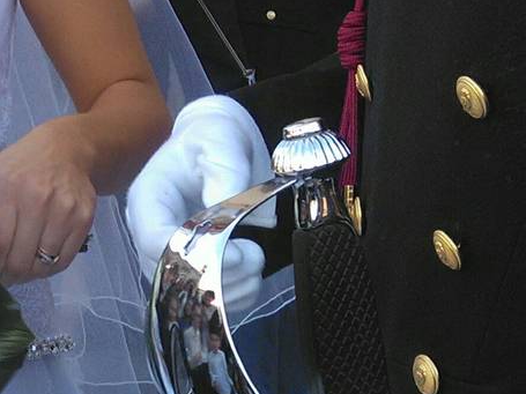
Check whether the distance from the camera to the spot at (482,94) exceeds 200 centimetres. nope
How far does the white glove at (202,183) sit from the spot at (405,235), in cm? About 12.9 centimetres apart.
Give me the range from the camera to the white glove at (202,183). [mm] Estimated at 1189 millimetres.
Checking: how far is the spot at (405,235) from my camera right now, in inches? Roughly 45.9 inches.
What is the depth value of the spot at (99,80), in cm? About 146.1 centimetres.
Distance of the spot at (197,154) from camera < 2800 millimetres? yep
